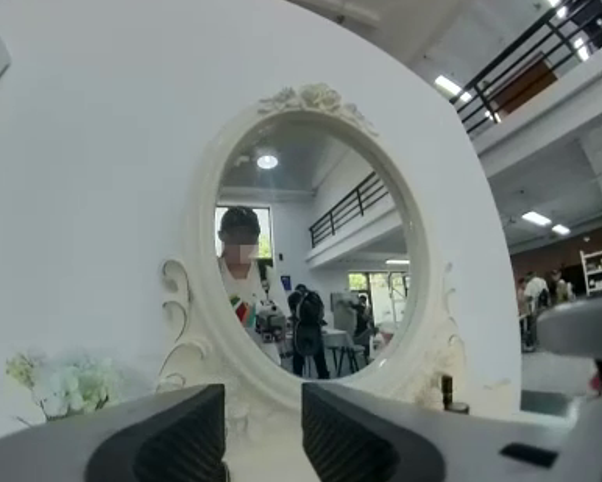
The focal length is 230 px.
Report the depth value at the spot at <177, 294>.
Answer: 0.314 m
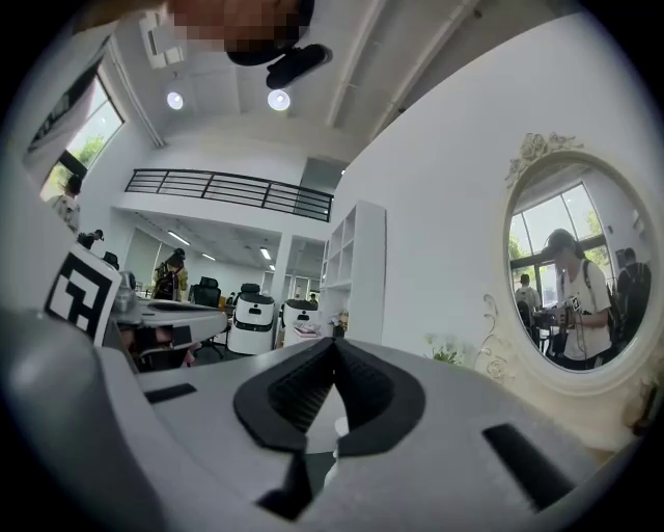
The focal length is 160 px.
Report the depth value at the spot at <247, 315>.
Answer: 1.805 m
